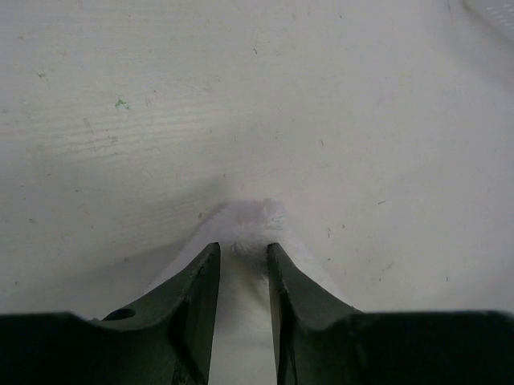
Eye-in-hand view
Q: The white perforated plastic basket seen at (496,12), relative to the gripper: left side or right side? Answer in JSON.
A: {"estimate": "right"}
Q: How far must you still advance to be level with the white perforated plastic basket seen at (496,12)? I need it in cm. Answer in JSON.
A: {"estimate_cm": 25.6}
